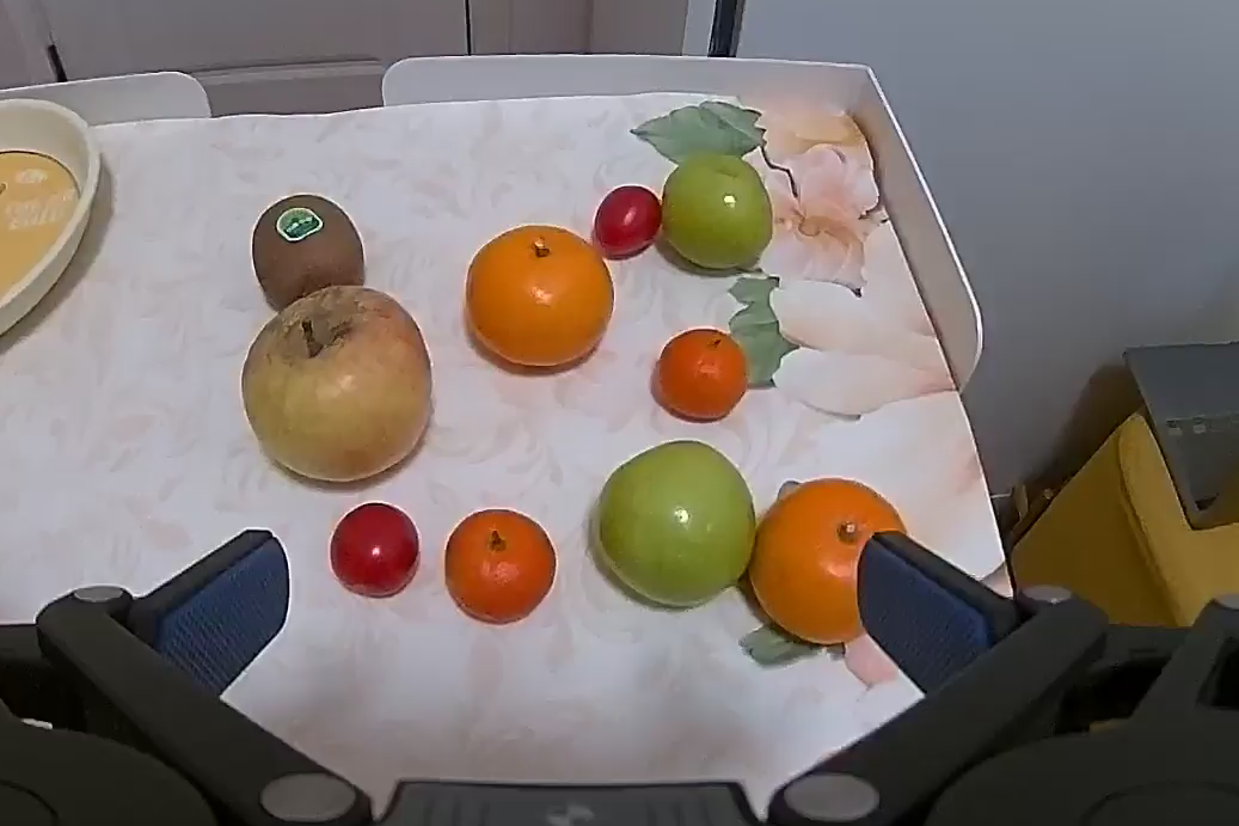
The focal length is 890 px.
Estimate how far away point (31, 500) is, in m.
0.33
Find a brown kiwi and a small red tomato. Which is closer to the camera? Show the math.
Brown kiwi: pixel (305, 243), depth ≈ 37.4 cm
Small red tomato: pixel (372, 551), depth ≈ 29.8 cm
Comparison: 29.8 < 37.4
Closer: small red tomato
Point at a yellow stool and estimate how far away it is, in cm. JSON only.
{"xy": [1115, 534], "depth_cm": 77.4}
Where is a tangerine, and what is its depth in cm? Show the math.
Location: (538, 281)
Edge pixels: (466, 297), (612, 297)
Span in pixels = 612 - 466 = 146 px
Actual span ≈ 5.9 cm
Distance = focal length × actual span / span in pixels = 890 × 5.9 / 146 = 36.0 cm
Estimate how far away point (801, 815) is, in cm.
5.4
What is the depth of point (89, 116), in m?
0.47
